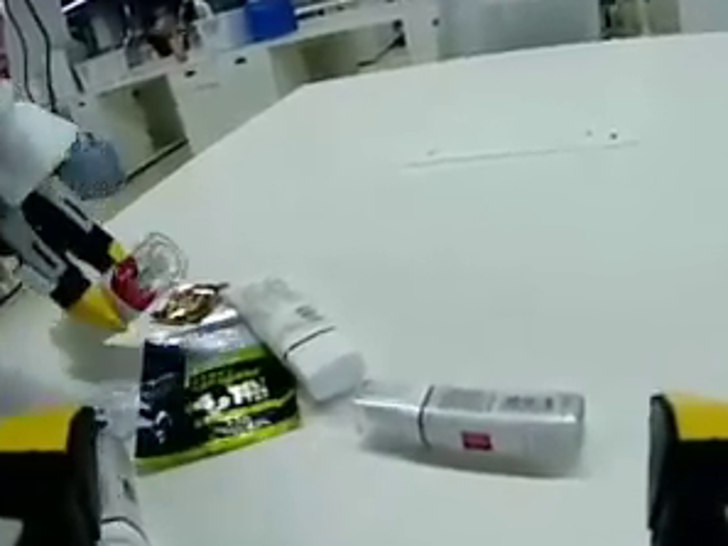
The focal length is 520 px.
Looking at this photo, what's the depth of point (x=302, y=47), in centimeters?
291.4 cm
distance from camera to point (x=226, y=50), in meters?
2.814 m
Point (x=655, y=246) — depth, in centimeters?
35.9 cm
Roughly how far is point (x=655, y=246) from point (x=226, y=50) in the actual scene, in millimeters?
2978 mm
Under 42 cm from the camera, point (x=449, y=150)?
no
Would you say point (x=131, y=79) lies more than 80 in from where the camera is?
yes
